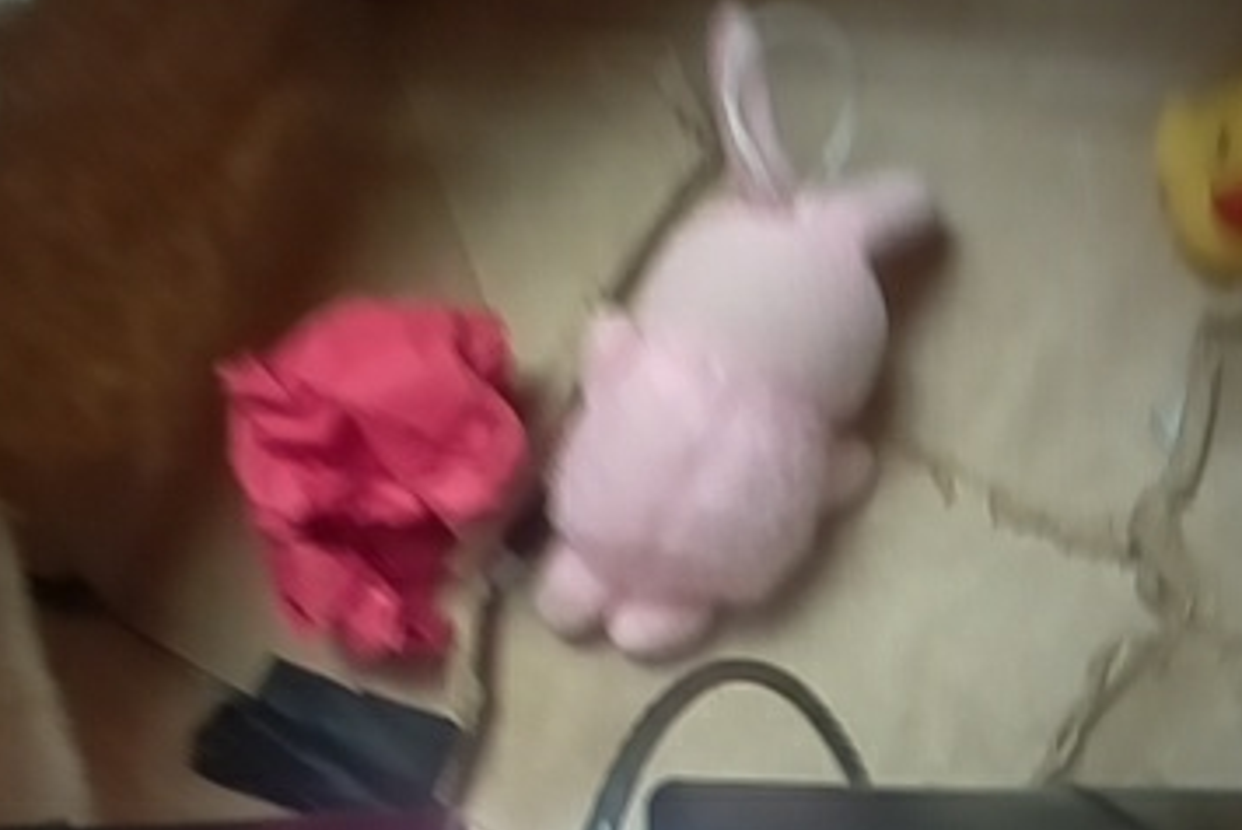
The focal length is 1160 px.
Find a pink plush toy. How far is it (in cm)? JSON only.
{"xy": [704, 457], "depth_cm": 17.5}
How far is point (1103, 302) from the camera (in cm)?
18.9
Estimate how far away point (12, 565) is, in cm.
18.8
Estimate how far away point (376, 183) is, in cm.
25.2
